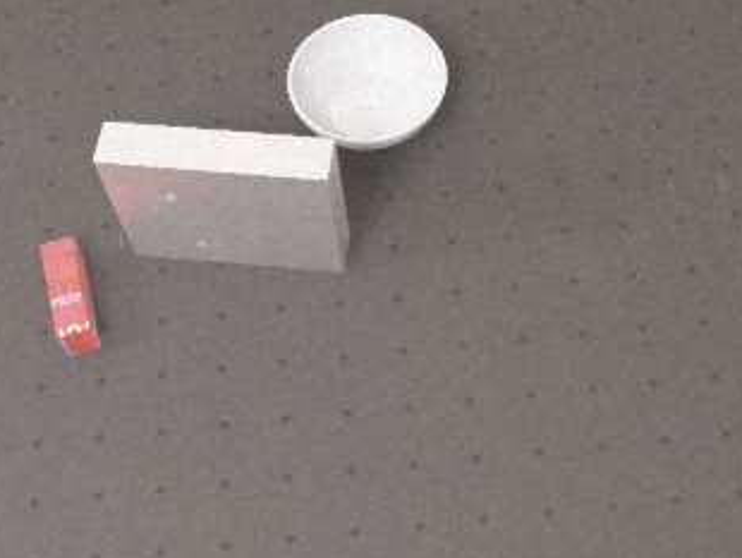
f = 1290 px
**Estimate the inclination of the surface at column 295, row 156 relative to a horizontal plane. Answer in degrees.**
0

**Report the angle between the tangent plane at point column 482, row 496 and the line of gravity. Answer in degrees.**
90

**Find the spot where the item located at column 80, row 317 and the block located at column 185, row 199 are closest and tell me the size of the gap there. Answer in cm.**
3.3

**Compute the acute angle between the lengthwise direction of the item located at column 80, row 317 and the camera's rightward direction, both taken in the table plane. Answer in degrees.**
74

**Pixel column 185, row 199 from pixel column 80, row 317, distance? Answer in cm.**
9.7

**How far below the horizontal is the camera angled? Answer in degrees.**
61

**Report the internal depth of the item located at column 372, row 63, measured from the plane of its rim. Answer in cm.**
3.4

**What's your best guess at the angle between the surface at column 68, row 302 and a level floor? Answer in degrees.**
1

